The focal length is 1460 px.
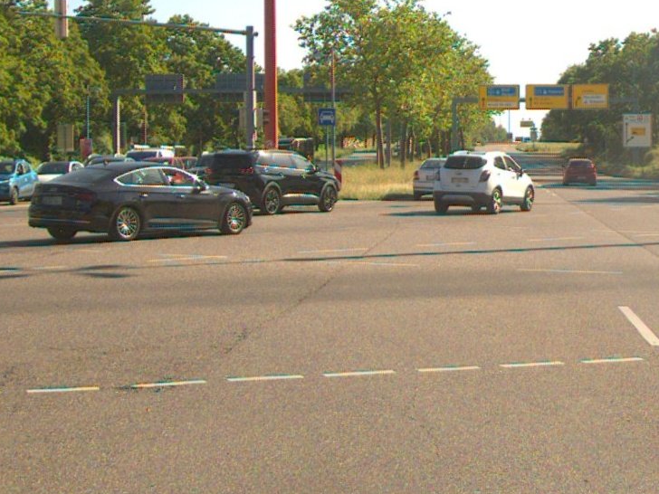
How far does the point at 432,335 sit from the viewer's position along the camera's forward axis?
12.9 m

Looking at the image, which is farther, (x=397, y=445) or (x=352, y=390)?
(x=352, y=390)

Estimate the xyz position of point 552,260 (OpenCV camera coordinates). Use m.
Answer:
(3.33, 0.20, 21.74)

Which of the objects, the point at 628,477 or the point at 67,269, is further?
the point at 67,269

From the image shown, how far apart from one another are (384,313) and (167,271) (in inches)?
235

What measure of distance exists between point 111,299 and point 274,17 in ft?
107

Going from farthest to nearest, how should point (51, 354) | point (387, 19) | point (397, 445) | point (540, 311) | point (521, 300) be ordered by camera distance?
point (387, 19)
point (521, 300)
point (540, 311)
point (51, 354)
point (397, 445)

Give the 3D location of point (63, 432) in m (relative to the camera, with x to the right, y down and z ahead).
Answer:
(-1.52, 1.01, 8.74)

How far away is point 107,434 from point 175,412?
0.69 m

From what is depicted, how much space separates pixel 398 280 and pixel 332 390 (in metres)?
8.11

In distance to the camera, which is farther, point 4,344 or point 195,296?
point 195,296

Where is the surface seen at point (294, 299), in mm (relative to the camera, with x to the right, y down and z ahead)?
(-374, 540, 16158)

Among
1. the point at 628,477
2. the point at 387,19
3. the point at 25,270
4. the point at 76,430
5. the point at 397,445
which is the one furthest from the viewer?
the point at 387,19

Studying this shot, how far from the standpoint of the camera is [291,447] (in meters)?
8.11

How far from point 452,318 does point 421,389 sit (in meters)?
4.19

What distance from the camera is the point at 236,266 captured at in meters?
20.6

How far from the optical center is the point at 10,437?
28.4 feet

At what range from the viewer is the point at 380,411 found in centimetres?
946

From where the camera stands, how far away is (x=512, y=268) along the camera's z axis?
20145 millimetres

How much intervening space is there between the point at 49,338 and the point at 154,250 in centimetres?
1152

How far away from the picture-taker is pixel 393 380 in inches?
414

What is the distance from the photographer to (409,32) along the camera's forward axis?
79251 millimetres

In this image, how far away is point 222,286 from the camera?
1773 centimetres
